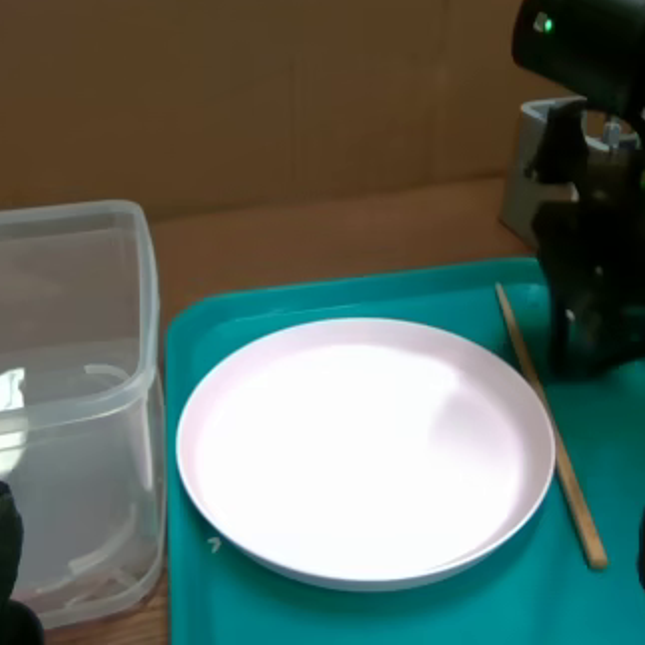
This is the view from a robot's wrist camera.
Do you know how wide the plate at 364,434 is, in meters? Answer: Best guess: 0.181 m.
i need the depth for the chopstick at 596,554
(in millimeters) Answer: It's 279 mm away.
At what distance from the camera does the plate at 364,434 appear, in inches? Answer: About 13.5 in.
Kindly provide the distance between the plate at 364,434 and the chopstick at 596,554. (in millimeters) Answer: Close to 123 mm.
